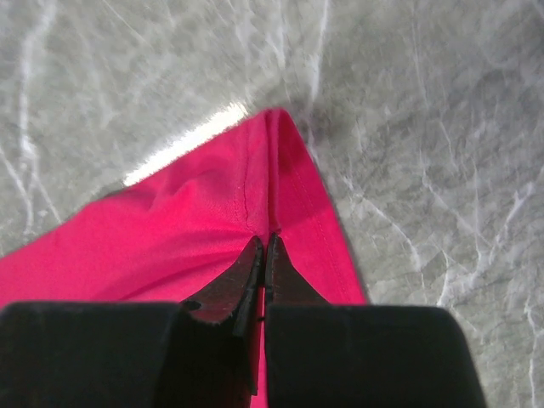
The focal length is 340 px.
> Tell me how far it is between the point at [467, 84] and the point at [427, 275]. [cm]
Roughly 12.5 centimeters
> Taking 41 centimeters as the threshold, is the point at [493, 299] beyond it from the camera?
No
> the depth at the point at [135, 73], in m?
Roughly 0.217 meters
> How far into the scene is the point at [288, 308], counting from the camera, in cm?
Roughly 3.4 centimeters
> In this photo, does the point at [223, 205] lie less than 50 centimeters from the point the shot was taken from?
Yes
